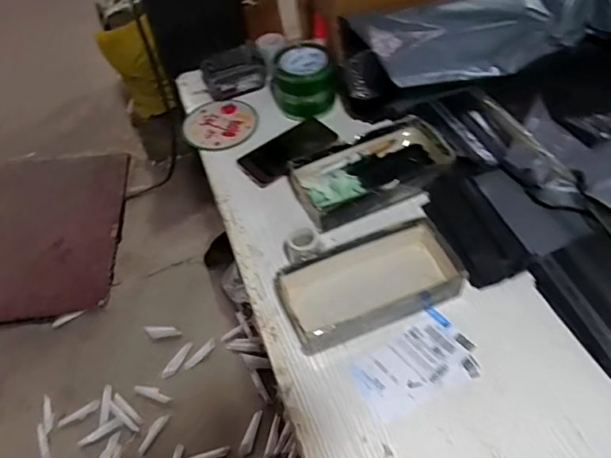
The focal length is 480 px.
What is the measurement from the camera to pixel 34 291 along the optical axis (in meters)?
1.606

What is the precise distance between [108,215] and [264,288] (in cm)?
136.8

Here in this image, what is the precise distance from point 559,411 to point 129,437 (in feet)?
3.862

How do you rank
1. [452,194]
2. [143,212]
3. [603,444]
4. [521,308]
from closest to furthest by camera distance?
[603,444] → [521,308] → [452,194] → [143,212]

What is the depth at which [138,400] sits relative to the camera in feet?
4.541

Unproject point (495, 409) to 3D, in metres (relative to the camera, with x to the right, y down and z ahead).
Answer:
(0.207, 0.197, 0.528)

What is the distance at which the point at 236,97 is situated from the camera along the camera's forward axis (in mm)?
896

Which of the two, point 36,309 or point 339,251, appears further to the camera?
point 36,309

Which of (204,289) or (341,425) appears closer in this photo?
(341,425)

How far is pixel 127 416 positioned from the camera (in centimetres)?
136.5

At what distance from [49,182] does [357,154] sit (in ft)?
5.300

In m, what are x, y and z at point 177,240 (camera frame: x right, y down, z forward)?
(-0.452, 0.040, 1.700)

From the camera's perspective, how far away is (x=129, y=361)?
4.811 feet

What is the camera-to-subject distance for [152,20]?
155.8cm

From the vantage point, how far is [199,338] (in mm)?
1488

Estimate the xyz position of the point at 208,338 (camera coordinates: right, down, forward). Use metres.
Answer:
(-0.299, 0.336, 1.483)

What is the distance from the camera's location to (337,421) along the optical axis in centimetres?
53.3

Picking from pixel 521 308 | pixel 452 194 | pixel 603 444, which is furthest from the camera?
pixel 452 194

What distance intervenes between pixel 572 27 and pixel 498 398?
66.3 cm

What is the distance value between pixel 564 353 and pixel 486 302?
0.099m

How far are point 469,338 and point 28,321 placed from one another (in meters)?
1.491

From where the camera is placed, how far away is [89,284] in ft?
5.339

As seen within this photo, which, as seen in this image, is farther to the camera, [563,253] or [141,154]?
[141,154]
